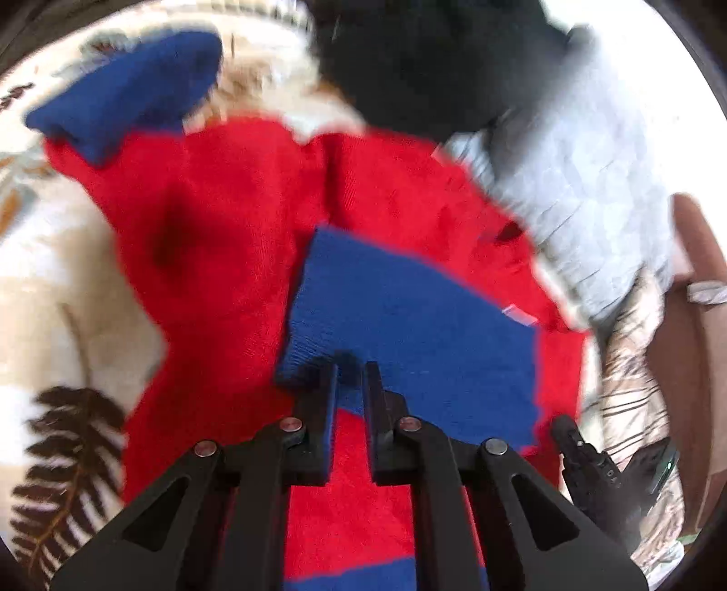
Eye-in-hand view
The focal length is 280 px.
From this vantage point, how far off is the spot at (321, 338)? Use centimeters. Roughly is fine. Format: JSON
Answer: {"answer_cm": 13}
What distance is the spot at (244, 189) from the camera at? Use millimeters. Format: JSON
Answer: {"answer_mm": 119}
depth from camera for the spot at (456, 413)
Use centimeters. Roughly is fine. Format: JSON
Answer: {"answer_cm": 15}
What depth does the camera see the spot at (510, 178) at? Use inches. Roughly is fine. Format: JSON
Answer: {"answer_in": 10}
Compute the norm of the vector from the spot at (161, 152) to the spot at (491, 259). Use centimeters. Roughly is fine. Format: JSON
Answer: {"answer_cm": 27}
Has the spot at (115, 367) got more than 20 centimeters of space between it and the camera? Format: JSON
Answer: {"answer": false}
